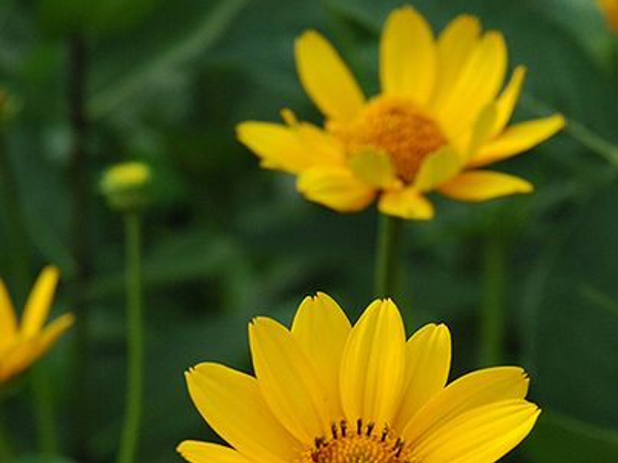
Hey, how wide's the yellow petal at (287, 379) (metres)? 0.009 metres.
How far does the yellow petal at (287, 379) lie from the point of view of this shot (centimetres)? 37.1 centimetres.
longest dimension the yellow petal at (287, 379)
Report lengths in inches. 0.9 inches.
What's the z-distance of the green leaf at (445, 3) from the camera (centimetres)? 51.2 centimetres.
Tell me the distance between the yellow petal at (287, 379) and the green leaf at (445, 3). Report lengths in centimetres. 17.0 centimetres.
